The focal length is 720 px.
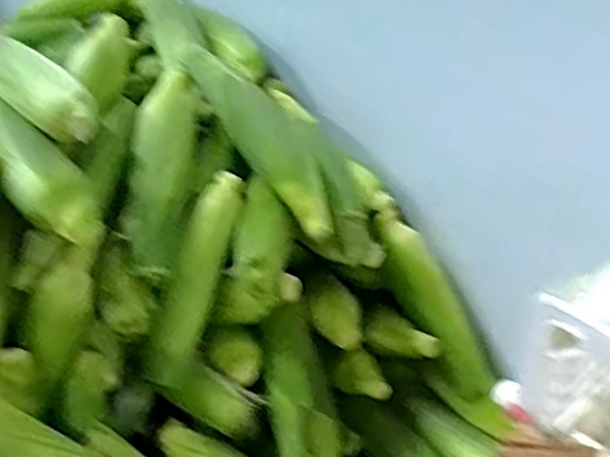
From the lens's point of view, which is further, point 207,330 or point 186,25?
point 186,25

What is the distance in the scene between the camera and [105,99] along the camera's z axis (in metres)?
0.732

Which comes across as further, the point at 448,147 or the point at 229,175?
the point at 448,147

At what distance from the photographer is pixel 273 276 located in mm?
658

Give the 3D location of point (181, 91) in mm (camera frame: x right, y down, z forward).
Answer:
(-130, -143, 756)

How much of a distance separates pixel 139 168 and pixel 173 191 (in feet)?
0.133

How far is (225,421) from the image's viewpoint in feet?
2.164

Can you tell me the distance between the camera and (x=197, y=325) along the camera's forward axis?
679mm

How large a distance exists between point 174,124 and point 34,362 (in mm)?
263

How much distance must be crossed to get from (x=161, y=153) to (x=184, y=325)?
168 mm

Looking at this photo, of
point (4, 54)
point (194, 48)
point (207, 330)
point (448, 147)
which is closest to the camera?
point (4, 54)

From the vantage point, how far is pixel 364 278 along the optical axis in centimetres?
83.8

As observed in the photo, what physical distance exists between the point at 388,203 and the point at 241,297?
0.201 meters

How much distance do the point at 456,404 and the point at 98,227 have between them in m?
0.415

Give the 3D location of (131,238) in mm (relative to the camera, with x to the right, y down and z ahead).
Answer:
(-156, 9, 651)

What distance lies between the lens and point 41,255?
65.9 centimetres

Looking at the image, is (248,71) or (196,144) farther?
(248,71)

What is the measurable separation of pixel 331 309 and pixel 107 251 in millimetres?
245

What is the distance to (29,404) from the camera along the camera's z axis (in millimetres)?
625

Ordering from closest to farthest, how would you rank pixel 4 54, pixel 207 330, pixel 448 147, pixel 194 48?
1. pixel 4 54
2. pixel 207 330
3. pixel 194 48
4. pixel 448 147

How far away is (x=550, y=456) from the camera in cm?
40.9

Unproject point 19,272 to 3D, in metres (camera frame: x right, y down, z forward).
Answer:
(-0.256, 0.039, 0.649)

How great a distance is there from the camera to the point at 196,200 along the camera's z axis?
0.689 metres
